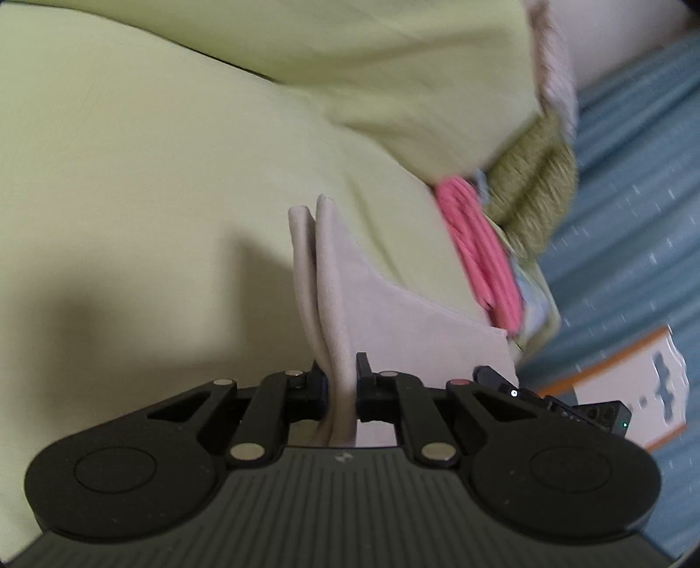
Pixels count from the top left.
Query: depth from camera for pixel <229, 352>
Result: The camera is 22.3cm from pixel <229, 352>.
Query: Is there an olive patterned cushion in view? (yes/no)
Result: yes
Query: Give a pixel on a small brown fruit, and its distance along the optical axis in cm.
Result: I can't answer that: there isn't a small brown fruit in the photo.
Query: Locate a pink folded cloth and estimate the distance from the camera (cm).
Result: <481, 244>, 78.7cm
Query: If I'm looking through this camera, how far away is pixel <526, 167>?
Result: 77.8cm or so.
